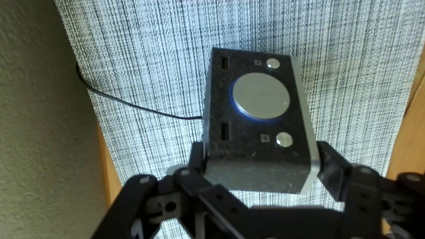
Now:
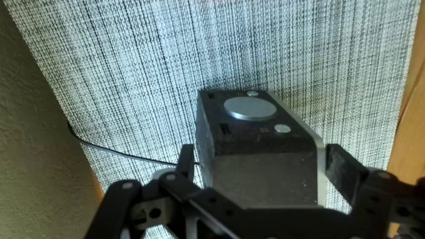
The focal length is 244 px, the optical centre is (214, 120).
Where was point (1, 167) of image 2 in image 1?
[1, 102]
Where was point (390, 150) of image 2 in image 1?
[399, 125]
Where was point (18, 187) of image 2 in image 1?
[16, 128]
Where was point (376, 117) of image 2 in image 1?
[388, 86]
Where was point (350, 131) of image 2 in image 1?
[361, 100]
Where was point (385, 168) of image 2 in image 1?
[391, 145]
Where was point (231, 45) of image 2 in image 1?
out of view
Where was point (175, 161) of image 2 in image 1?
[181, 113]
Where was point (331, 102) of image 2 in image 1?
[345, 65]
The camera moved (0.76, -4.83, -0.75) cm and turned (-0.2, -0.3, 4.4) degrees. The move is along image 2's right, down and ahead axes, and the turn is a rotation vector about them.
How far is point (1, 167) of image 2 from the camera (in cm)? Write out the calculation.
In image 1: (1, 102)
Lens distortion: small
Corrected for the turn = (1, 102) rotated by (0.2, 0.3, -4.4) degrees = (2, 118)
Shift in y = 118 - 167 = -49 px
Pixels from centre = 118 - 120 = -2 px
Depth = (focal length · move down - pixels from centre · move ahead) / shift = (244 · (-4.83) - (-2) · (-0.75)) / (-49) = (-1178.52 - 1.5) / (-49) = -1180.02 / (-49) = 24.1 cm
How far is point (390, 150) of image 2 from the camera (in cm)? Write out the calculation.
In image 1: (399, 125)
Lens distortion: small
Corrected for the turn = (399, 125) rotated by (0.2, 0.3, -4.4) degrees = (401, 110)
Shift in y = 110 - 150 = -40 px
Pixels from centre = 110 - 120 = -10 px
Depth = (focal length · move down - pixels from centre · move ahead) / shift = (244 · (-4.83) - (-10) · (-0.75)) / (-40) = (-1178.52 - 7.5) / (-40) = -1186.02 / (-40) = 29.7 cm
